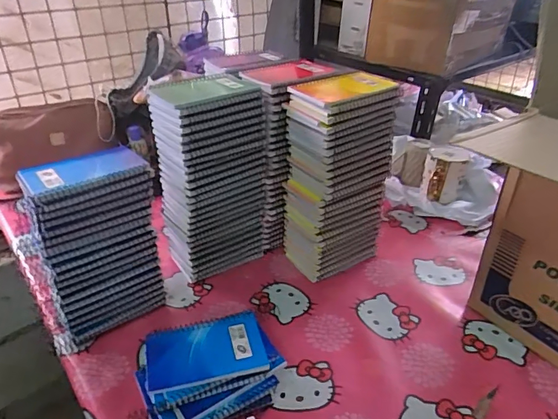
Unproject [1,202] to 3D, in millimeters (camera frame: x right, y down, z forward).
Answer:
(-570, -14, 903)

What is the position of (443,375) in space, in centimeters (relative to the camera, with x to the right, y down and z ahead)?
(20.3, 20.4, 54.3)

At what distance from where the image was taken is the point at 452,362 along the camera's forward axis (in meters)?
0.56

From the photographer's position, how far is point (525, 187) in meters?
0.50

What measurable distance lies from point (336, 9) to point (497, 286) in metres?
0.96

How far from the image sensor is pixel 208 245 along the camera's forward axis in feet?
2.20

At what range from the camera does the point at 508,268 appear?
565 millimetres

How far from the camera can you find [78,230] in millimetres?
517

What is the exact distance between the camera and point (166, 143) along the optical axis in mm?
594

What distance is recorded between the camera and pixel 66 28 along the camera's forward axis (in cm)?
97.4

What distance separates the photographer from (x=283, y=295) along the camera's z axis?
661mm

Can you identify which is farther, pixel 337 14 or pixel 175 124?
pixel 337 14

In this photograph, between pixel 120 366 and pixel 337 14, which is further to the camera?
pixel 337 14

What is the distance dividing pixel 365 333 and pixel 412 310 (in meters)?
0.08

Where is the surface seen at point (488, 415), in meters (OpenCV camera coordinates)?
(0.236, 0.233, 0.496)

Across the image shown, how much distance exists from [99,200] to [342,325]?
1.171 ft

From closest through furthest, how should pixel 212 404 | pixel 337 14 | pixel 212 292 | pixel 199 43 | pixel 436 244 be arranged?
1. pixel 212 404
2. pixel 212 292
3. pixel 436 244
4. pixel 199 43
5. pixel 337 14

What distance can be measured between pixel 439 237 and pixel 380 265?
145 mm

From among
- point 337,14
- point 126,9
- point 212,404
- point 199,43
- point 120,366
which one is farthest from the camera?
point 337,14

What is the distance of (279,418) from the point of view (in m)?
0.49

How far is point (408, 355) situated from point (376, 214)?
22.1 cm

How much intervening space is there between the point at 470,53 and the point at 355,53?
311 mm

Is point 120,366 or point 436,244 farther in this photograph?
point 436,244
